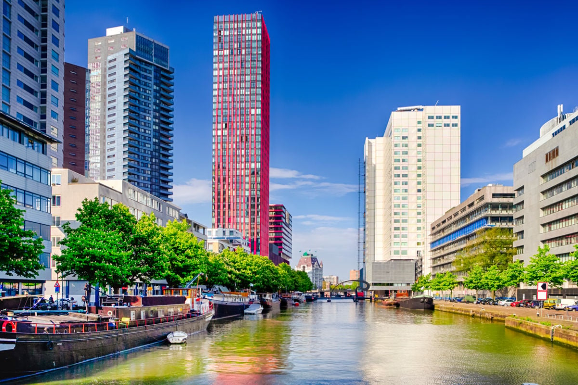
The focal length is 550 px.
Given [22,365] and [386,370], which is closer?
[22,365]

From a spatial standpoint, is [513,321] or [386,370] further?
[513,321]

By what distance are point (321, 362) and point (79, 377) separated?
66.4 ft

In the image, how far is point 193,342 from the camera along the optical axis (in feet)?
201

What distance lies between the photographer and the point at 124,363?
45.0 m

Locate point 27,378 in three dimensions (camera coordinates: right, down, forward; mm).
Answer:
(-17397, 12427, 36812)

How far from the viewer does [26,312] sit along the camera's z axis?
42281 millimetres

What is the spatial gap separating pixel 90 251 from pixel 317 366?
90.1 ft

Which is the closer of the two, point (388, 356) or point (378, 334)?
point (388, 356)

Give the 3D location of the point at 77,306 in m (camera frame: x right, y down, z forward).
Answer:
(-26.51, 14.33, 69.25)

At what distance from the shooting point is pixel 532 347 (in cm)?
5525

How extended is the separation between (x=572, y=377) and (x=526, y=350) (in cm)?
1412

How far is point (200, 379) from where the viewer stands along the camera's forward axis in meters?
39.0

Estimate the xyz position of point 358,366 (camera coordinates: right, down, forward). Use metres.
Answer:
(5.77, 14.48, 45.84)

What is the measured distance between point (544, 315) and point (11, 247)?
69.6m

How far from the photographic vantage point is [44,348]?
39094mm

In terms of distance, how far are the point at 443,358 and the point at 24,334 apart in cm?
3534

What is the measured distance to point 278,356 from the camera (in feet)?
168

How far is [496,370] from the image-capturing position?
4381 centimetres

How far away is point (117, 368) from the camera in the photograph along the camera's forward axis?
42438mm

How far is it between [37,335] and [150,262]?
34.4m

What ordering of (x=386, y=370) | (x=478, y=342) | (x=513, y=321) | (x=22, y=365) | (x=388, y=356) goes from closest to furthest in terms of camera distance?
1. (x=22, y=365)
2. (x=386, y=370)
3. (x=388, y=356)
4. (x=478, y=342)
5. (x=513, y=321)

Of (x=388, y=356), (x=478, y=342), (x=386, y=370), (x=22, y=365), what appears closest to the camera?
(x=22, y=365)
